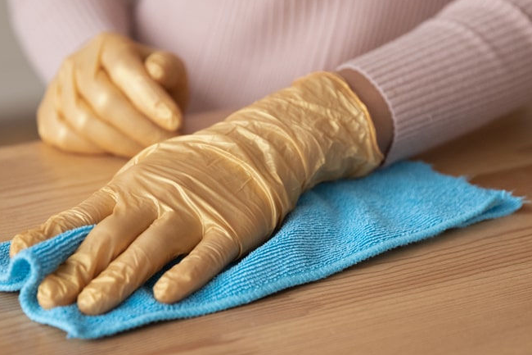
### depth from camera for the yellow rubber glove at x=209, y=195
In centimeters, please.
The distance between the lens and the yellow rubber glove at x=209, y=195 is 88.3cm.

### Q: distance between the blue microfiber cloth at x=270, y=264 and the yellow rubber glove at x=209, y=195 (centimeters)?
The straight-line distance between the blue microfiber cloth at x=270, y=264 and the yellow rubber glove at x=209, y=195 is 6.2cm.

